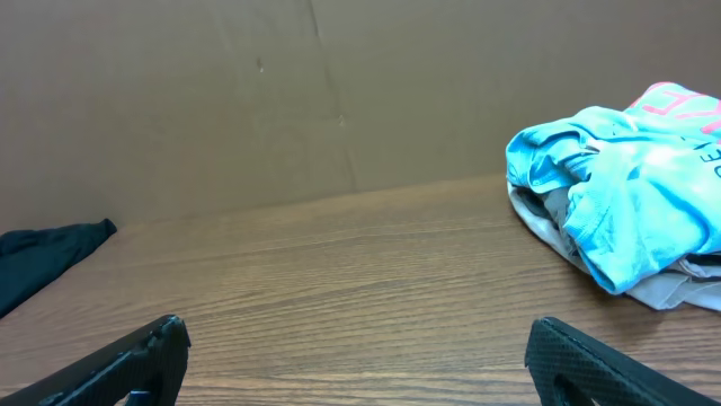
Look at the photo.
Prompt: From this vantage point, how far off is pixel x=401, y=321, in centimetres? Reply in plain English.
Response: Measured from the camera, pixel x=401, y=321 is 35.1 centimetres away.

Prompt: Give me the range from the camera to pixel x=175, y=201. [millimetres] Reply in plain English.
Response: The distance from the camera to pixel x=175, y=201 is 698 millimetres.

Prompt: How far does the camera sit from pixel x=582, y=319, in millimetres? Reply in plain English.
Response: Measured from the camera, pixel x=582, y=319 is 309 millimetres away.

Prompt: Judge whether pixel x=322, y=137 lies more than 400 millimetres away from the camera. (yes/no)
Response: Yes.

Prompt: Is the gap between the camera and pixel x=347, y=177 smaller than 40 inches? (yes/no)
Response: Yes.

